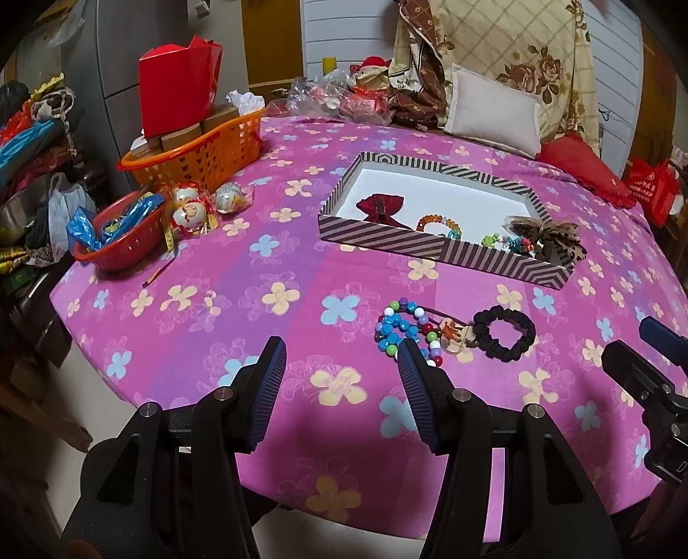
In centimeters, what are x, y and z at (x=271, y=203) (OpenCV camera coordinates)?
(-10.8, -12.3, 39.4)

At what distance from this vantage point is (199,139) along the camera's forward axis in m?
0.34

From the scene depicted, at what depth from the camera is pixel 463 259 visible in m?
0.28

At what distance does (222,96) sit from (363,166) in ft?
4.46

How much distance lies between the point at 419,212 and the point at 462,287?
0.467 feet

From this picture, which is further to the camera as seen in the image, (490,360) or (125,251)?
(125,251)

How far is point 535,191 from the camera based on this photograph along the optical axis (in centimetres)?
44.6

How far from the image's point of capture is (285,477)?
0.15 meters

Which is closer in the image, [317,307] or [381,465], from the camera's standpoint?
[381,465]

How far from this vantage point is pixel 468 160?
52.1cm

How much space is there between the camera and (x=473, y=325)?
216 mm

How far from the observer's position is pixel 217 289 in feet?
0.90

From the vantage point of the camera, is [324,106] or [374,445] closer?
[374,445]

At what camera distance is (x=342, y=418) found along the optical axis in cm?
18.2

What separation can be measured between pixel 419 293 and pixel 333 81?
0.99 m

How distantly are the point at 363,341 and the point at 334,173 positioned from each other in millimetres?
344

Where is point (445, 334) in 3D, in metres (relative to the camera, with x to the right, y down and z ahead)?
(0.094, 0.047, 0.222)

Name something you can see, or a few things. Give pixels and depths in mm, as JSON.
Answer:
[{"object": "orange basket", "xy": [201, 156], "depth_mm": 367}]
